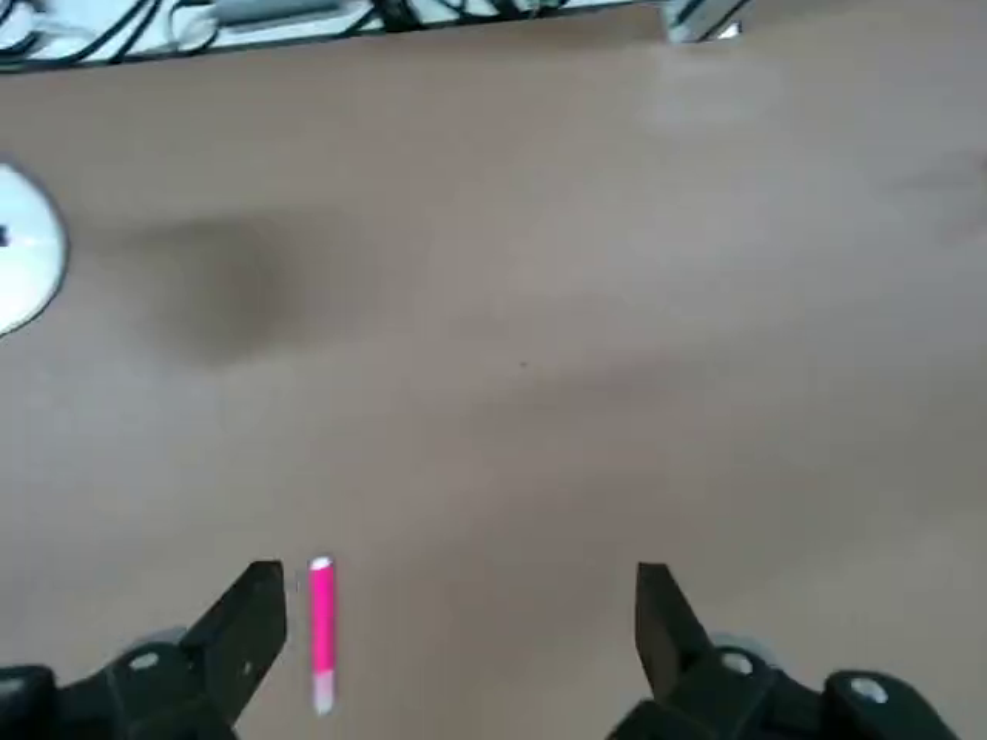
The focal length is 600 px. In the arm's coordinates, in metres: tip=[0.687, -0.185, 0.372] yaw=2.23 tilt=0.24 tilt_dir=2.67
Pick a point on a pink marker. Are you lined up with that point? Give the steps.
Pink marker: at (320, 569)
Going straight down, the gripper lands at: (401, 426)
Gap right in the picture ≈ -0.068 m
Gap up in the picture ≈ -0.119 m
Picture right, in the arm's axes = (cos(yaw), sin(yaw)) = (cos(2.23), sin(2.23)) = (-0.612, 0.790)
Picture up, in the arm's axes = (-sin(yaw), cos(yaw)) = (-0.790, -0.612)
Move = gap right × picture right + gap up × picture up = -0.068 × (-0.612, 0.790) + (-0.119) × (-0.790, -0.612) = (0.136, 0.019) m
Goal = tip + move = (0.687, -0.185) + (0.136, 0.019) = (0.823, -0.166) m
Distance to move = √(0.136² + 0.019²) = 0.137 m
Lined up (within 0.02 m)? 0.137 ≥ 0.02, so no
